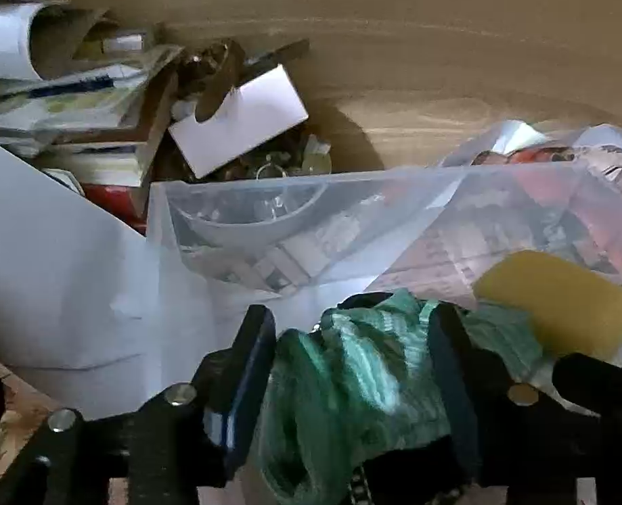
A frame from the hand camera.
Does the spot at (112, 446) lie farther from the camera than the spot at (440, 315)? no
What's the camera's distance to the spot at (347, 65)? It's roughly 26.9 cm from the lens.
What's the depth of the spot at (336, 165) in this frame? Looks like 32.8 cm.
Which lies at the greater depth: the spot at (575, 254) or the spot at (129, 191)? The spot at (575, 254) lies farther out.
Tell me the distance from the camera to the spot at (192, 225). Its depth is about 19.5 cm.
